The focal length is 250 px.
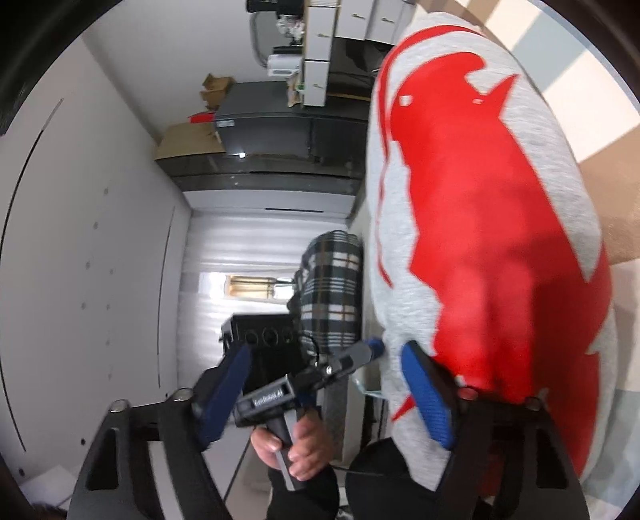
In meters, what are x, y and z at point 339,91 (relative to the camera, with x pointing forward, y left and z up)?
(1.225, -0.073, 1.115)

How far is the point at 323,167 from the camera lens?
188.2cm

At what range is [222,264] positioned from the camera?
2526mm

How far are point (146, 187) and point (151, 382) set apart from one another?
1.756 metres

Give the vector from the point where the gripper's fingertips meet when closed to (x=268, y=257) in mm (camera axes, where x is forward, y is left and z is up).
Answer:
(2449, 617, 230)

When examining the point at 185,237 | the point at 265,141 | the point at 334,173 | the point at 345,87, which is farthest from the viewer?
the point at 185,237

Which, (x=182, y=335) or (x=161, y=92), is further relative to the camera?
(x=182, y=335)

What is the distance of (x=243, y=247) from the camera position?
257.0 centimetres

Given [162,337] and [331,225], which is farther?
[331,225]

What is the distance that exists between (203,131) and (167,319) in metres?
1.789

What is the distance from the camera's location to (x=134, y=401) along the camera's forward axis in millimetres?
1445

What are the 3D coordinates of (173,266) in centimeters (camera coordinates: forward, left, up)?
(224.6, 159.1, 9.7)

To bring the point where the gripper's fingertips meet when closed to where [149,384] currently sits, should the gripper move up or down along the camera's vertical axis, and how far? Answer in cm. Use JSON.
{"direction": "down", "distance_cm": 95.6}

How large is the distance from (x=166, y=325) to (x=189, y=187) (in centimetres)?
139.2

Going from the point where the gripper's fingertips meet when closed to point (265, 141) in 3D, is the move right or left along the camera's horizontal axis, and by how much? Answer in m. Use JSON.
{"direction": "left", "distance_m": 0.424}

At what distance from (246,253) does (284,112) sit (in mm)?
1629

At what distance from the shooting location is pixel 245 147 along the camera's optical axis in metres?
1.548

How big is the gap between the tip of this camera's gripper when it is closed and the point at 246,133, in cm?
170.1

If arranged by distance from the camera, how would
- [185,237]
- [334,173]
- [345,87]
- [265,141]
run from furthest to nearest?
[185,237]
[334,173]
[265,141]
[345,87]

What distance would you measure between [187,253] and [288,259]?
1167 millimetres

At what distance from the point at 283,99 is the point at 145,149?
1313 mm

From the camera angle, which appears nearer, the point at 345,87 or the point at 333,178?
the point at 345,87

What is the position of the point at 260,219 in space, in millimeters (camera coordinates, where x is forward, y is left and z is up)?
(2620, 727, 617)

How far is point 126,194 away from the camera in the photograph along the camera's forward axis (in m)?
1.415

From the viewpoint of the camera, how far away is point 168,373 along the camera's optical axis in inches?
81.01

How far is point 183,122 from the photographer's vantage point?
1.623 m

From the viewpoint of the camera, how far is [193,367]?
230.6 cm
